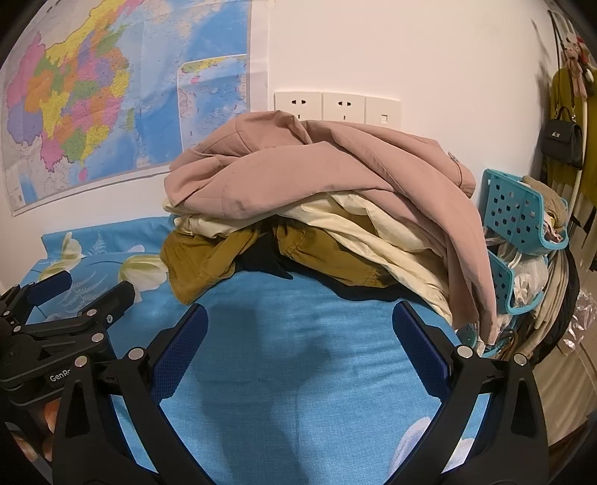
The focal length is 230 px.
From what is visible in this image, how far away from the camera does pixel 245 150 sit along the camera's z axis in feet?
0.966

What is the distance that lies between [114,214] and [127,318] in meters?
0.291

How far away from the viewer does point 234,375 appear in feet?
0.681

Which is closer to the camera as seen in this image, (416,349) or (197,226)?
(416,349)

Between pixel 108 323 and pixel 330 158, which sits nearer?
pixel 108 323

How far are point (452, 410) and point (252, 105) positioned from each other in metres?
0.428

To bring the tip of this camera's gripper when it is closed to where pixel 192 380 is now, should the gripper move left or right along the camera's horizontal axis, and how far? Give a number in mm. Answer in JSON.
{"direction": "left", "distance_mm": 115}

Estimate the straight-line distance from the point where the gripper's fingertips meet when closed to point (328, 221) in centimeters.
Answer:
14.8

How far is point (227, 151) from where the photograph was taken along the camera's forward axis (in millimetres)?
298

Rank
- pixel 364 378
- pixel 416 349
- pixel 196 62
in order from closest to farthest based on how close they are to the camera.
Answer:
pixel 416 349 → pixel 364 378 → pixel 196 62

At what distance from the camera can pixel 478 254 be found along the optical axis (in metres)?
0.209

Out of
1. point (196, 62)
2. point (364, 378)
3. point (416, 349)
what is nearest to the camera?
point (416, 349)

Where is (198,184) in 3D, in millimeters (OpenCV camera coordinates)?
(-141, -82, 297)

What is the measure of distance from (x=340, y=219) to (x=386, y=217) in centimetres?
5.3

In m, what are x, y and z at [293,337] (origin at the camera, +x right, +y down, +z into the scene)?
(-0.005, 0.111, 0.253)

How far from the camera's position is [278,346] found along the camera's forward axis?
0.796 feet

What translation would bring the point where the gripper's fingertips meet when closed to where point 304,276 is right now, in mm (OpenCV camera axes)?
(9, 14, 207)

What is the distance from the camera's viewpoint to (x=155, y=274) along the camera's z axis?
33.0cm

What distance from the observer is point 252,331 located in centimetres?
25.9

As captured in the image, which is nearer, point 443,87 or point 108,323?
point 108,323

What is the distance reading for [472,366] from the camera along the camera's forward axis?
54mm

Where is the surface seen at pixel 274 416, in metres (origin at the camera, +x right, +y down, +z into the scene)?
(-0.022, 0.166, 0.173)

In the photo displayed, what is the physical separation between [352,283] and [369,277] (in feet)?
0.075

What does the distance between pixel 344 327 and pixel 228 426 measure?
0.580 ft

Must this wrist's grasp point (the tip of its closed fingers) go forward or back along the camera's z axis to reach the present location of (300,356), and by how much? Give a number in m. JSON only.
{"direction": "forward", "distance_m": 0.102}

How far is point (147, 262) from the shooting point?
0.352 m

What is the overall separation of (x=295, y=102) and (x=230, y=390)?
425mm
